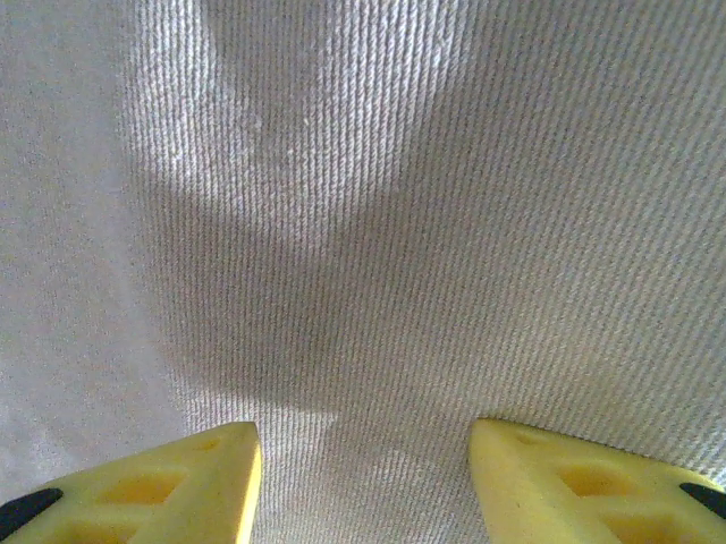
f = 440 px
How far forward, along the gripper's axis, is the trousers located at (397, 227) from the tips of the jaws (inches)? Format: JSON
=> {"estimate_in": 0.3}
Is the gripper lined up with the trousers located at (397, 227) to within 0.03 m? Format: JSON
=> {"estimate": false}
